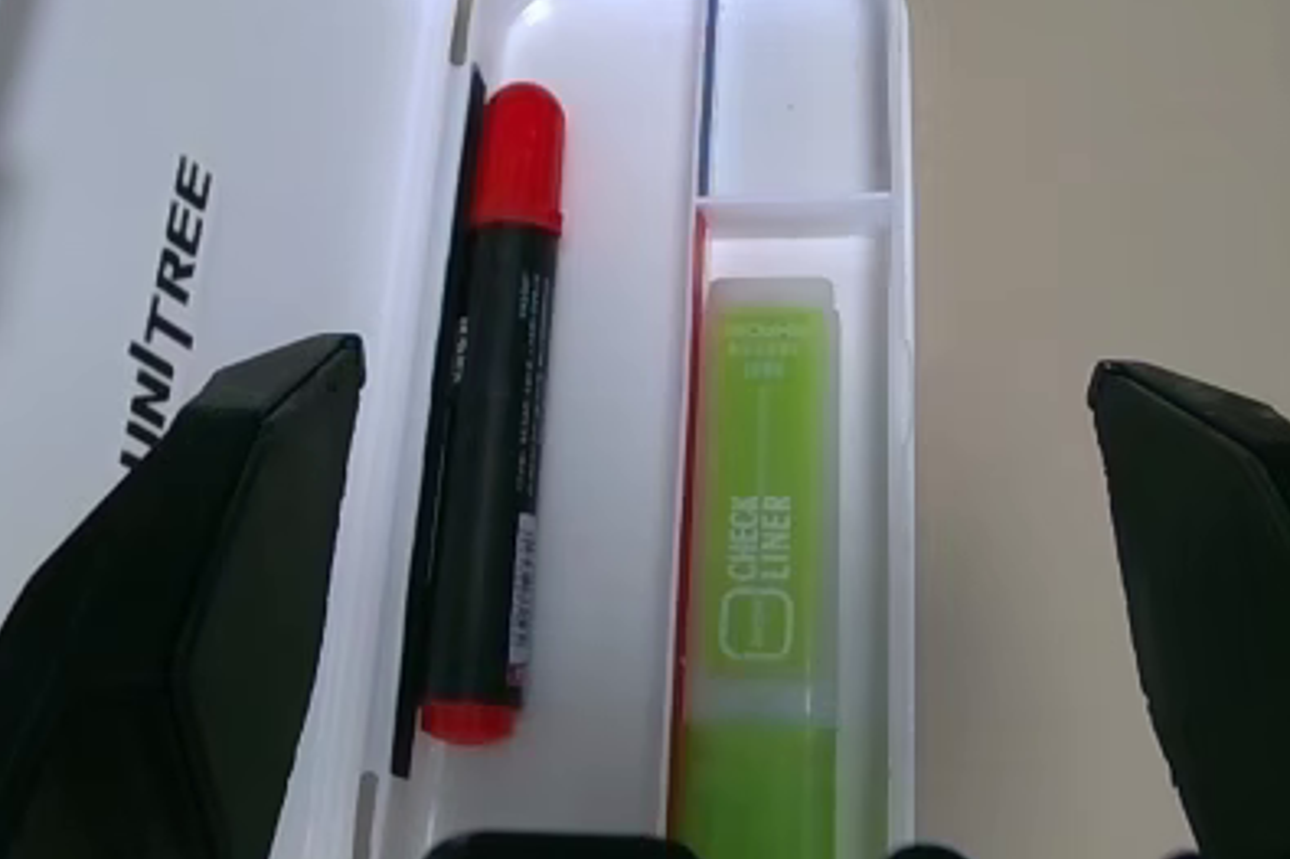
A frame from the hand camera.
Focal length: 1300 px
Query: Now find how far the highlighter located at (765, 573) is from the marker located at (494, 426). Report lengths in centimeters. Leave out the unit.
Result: 5.5
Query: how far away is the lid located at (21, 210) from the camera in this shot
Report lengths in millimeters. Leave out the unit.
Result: 192
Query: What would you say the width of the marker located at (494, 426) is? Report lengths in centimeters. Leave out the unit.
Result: 1.6
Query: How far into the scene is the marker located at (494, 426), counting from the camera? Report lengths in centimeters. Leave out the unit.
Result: 23.0
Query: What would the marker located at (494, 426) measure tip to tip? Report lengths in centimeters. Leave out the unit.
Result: 12.5
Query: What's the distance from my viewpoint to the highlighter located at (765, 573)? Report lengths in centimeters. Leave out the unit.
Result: 21.5
